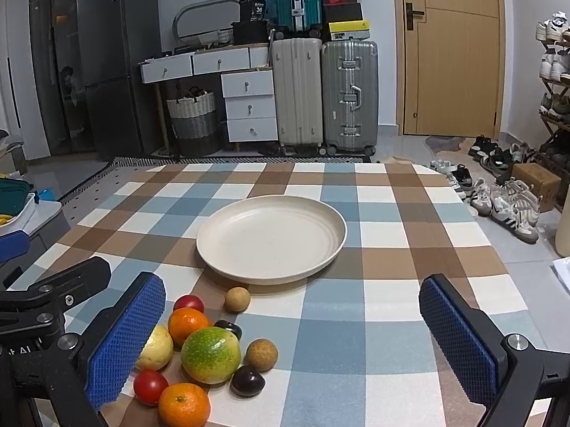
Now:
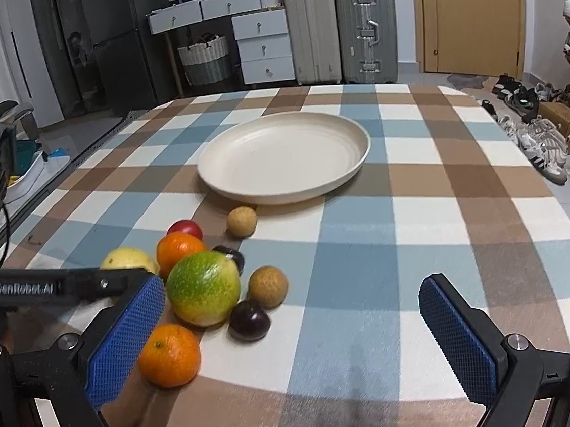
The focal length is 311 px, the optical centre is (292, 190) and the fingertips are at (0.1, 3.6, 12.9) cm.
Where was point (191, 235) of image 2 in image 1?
[196, 309]
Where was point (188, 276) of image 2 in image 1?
[202, 347]
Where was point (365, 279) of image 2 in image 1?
[338, 349]
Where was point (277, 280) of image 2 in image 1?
[270, 350]
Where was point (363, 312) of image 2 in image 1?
[336, 375]
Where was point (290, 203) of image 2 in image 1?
[277, 284]
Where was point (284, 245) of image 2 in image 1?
[272, 320]
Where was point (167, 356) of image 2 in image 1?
[186, 408]
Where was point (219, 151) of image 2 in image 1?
[213, 229]
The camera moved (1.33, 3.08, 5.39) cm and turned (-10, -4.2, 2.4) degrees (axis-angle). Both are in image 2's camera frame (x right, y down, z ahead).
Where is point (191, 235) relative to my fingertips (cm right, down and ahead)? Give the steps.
In image 1: (196, 309)
Lens distortion: too large to triangulate
Estimated depth ≈ 23.3 cm
Right of the camera ≈ -7.9 cm
Down from the camera ≈ 3.5 cm
From the fingertips = (right, down, depth) − fingertips = (-7.9, 3.5, 23.3) − (0.1, 3.6, 12.9) = (-8.0, -0.1, 10.4) cm
Would the fingertips close on that exact spot? no
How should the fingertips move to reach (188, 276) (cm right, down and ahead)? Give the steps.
In image 1: (202, 347)
Lens distortion: too large to triangulate
Estimated depth ≈ 16.9 cm
Right of the camera ≈ -6.0 cm
Down from the camera ≈ 5.0 cm
From the fingertips = (right, down, depth) − fingertips = (-6.0, 5.0, 16.9) − (0.1, 3.6, 12.9) = (-6.1, 1.4, 4.0) cm
Would the fingertips close on that exact spot? no
